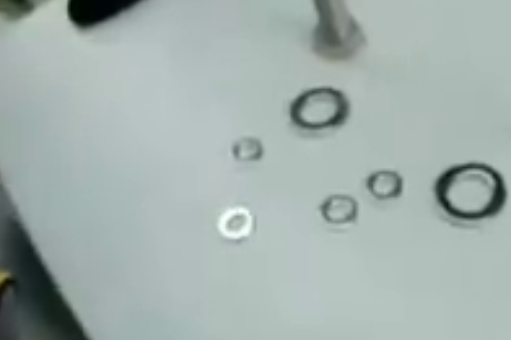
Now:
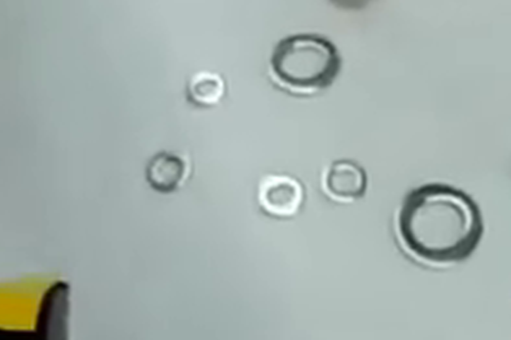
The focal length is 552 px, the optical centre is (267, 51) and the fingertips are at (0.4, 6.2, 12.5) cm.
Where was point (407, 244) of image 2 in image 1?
[449, 214]
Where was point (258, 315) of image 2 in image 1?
[349, 306]
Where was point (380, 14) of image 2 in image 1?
[368, 57]
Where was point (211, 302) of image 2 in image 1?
[307, 309]
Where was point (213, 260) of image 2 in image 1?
[298, 277]
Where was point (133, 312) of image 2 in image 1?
out of view
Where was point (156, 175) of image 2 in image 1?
[227, 228]
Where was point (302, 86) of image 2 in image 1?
[323, 128]
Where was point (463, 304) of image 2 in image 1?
[503, 251]
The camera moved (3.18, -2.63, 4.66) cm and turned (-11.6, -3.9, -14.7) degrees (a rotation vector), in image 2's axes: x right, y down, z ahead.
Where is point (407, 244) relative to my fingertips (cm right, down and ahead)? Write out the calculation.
In image 1: (449, 214)
Lens distortion: noticeable, but triangulation still works here
Without the rotation = (449, 214) rotated by (11.6, 3.9, 14.7) degrees = (449, 145)
Disparity in y = 145 - 244 = -99 px
Pixels from centre = 145 - 51 = 94 px
Depth = (focal length × move down - pixels from centre × move ahead) / disparity = (552 × (-2.63) - 94 × 4.66) / (-99) = (-1451.76 - 438.04) / (-99) = -1889.8 / (-99) = 19.1 cm
Right of the camera ≈ 5.2 cm
Down from the camera ≈ 7.2 cm
Offset = (right, down, depth) - fingertips = (5.2, 7.2, 19.1) - (0.4, 6.2, 12.5) = (4.8, 1.0, 6.6) cm
Between the fingers? no
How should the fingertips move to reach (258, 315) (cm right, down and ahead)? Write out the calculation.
In image 1: (349, 306)
Lens distortion: noticeable, but triangulation still works here
Without the rotation = (349, 306) rotated by (11.6, 3.9, 14.7) degrees = (330, 199)
Disparity in y = 199 - 315 = -116 px
Pixels from centre = 199 - 51 = 148 px
Depth = (focal length × move down - pixels from centre × move ahead) / disparity = (552 × (-2.63) - 148 × 4.66) / (-116) = (-1451.76 - 689.68) / (-116) = -2141.44 / (-116) = 18.5 cm
Right of the camera ≈ -0.3 cm
Down from the camera ≈ 9.7 cm
Offset = (right, down, depth) - fingertips = (-0.3, 9.7, 18.5) - (0.4, 6.2, 12.5) = (-0.7, 3.5, 6.0) cm
Between the fingers? no
